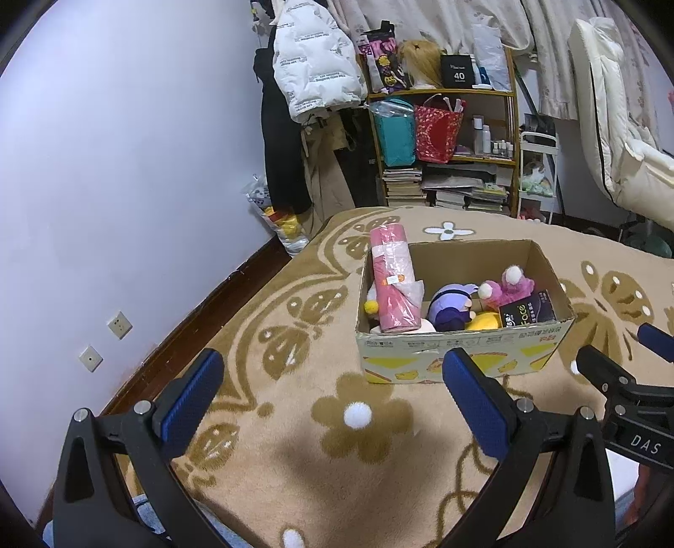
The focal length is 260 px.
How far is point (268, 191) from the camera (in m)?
1.185
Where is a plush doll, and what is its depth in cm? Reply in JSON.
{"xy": [450, 312], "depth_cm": 29.3}
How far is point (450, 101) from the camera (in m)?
0.824
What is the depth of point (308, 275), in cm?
53.0
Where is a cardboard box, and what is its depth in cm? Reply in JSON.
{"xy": [522, 349], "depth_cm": 21.3}
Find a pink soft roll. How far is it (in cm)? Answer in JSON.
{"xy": [399, 297], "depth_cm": 28.3}
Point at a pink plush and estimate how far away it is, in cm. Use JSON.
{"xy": [516, 286], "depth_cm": 24.3}
